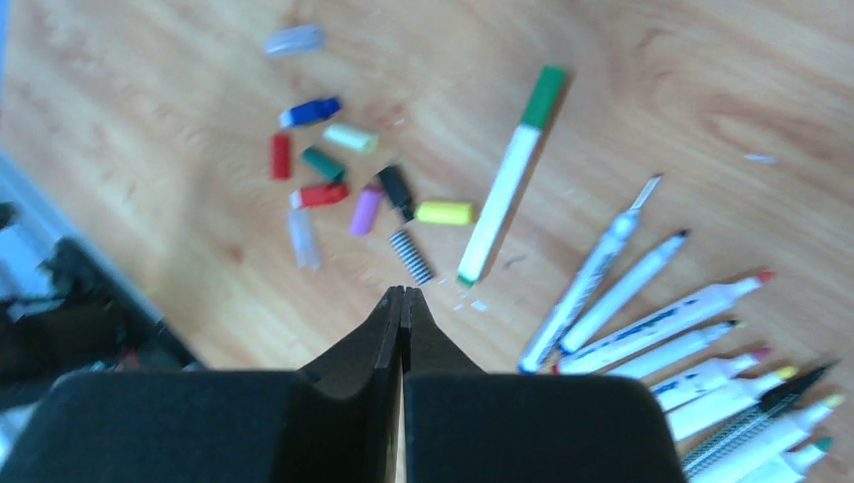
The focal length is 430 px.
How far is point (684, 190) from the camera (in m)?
0.20
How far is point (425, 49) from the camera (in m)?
0.24
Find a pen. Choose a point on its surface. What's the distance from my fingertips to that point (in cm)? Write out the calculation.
Where the fingertips would meet: pixel (405, 295), depth ≈ 14.9 cm
Pen: pixel (623, 291), depth ≈ 21.3 cm
Ahead = object depth - fingertip depth = 21.3 - 14.9 = 6.4 cm
Right of the fingertips ≈ 10.5 cm
Down from the fingertips ≈ 0.6 cm
Distance = √(ahead² + right² + down²) = √(6.4² + 10.5² + 0.6²) = 12.3 cm
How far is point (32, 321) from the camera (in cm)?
34.9
